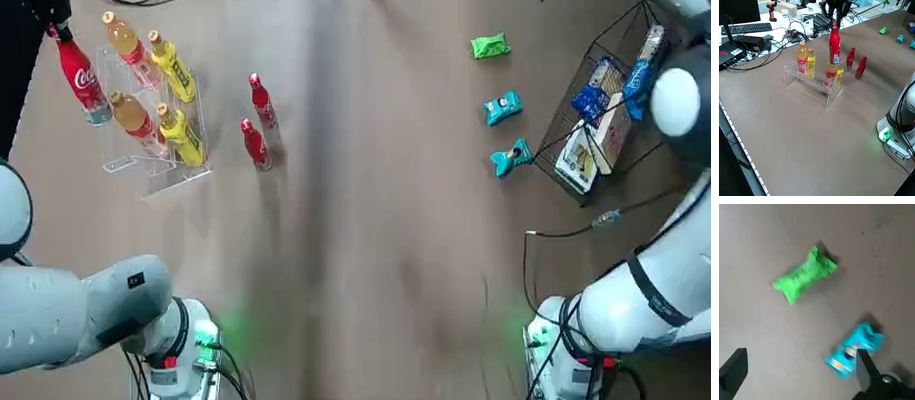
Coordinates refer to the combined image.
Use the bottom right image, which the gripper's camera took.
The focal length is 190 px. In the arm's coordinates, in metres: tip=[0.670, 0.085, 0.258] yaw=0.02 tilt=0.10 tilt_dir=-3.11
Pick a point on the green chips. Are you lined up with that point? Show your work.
Green chips: at (804, 273)
Going straight down, the gripper lands at: (821, 296)
Gap right in the image ≈ -0.028 m
Gap up in the image ≈ 0.052 m
Image right, in the arm's axes = (cos(yaw), sin(yaw)) = (cos(0.02), sin(0.02)) = (1.000, 0.020)
Image up, in the arm's axes = (-sin(yaw), cos(yaw)) = (-0.020, 1.000)
Move = gap right × image right + gap up × image up = -0.028 × (1.000, 0.020) + 0.052 × (-0.020, 1.000) = (-0.029, 0.051) m
Goal = tip + move = (0.670, 0.085) + (-0.029, 0.051) = (0.641, 0.136) m
Distance to move = √((-0.029)² + 0.051²) = 0.059 m
Lined up (within 0.02 m)? 0.059 ≥ 0.02, so no
